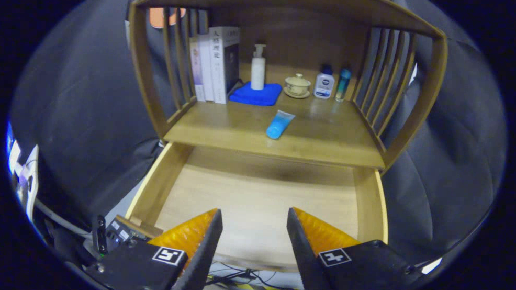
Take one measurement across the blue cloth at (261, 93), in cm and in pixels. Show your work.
Actual size: about 14.4 cm
Edge pixels: (233, 92), (279, 95)
Size in the image = sqrt((279 - 233)^2 + (95 - 92)^2) = 46 px
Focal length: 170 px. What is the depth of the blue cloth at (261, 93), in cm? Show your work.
Depth = focal length * actual size / size in the image = 170 * 14.4 / 46 = 53.2 cm
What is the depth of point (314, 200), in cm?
38.7
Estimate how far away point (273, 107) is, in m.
0.478
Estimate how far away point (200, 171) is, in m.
0.435
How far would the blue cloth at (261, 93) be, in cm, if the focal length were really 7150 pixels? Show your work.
Depth = focal length * actual size / size in the image = 7150 * 14.4 / 46 = 2238.3 cm
